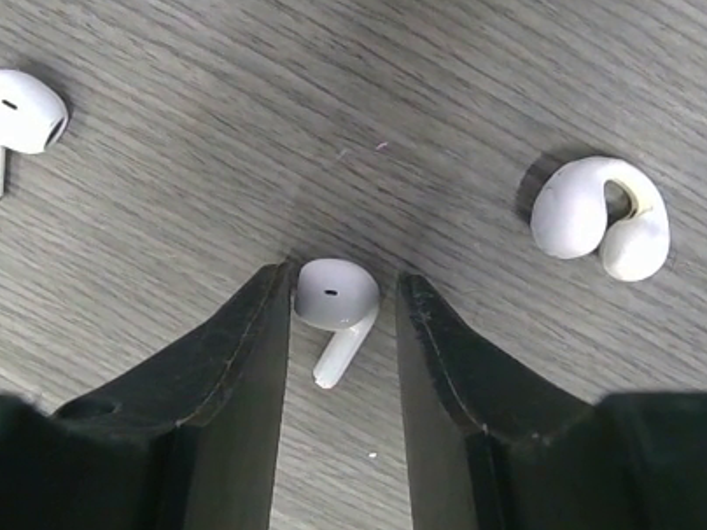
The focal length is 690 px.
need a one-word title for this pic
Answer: Earbuds
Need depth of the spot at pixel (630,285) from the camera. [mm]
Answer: approximately 147 mm
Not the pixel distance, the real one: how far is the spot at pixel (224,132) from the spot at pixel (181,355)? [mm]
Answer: approximately 61 mm
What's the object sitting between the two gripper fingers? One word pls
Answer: Earbud
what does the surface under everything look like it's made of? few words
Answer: Gray wood or wood-look laminate
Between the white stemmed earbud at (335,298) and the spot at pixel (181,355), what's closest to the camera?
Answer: the spot at pixel (181,355)
